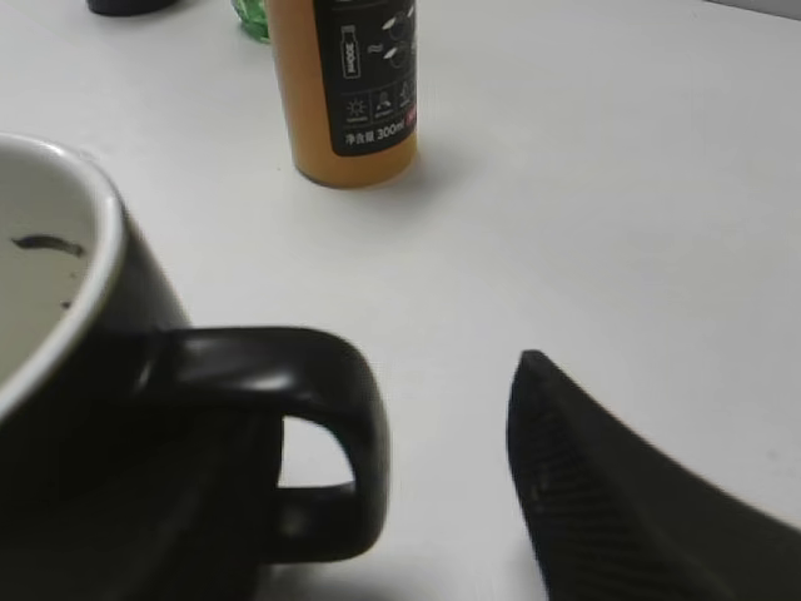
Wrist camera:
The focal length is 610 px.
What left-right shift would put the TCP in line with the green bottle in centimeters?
Left: 7.0 cm.
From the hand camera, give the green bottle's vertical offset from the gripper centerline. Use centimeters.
Up: 5.7 cm.
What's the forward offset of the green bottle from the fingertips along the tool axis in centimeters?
25.8 cm.
